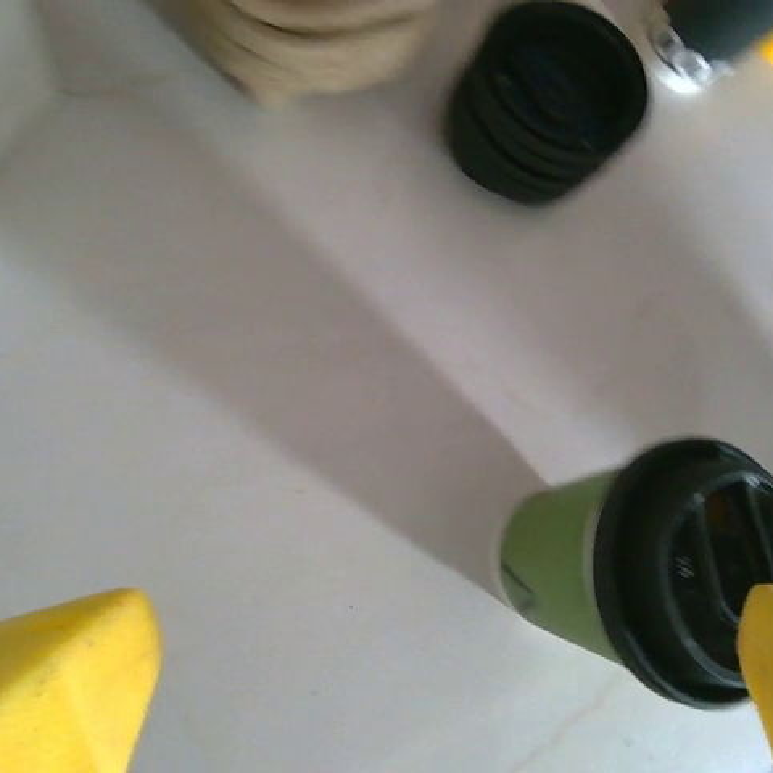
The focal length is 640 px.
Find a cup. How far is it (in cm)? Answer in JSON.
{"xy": [654, 567], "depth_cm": 19.0}
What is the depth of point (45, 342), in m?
0.248
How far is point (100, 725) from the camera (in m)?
0.080
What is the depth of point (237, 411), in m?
0.271
